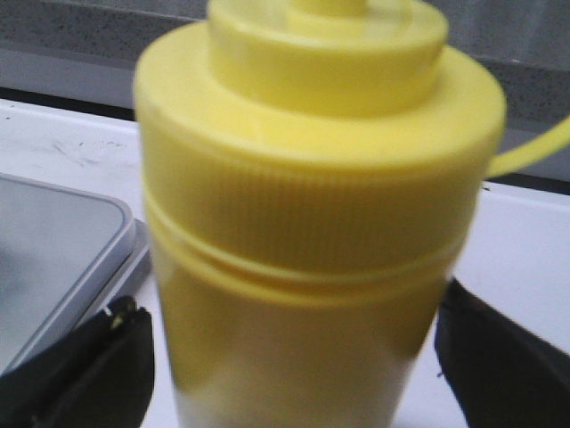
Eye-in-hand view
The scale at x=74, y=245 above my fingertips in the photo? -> Yes.
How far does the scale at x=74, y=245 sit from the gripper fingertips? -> 14.5 cm from the fingertips.
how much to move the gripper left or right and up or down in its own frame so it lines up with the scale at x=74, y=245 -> It's 10.6 cm left and 2.4 cm down.
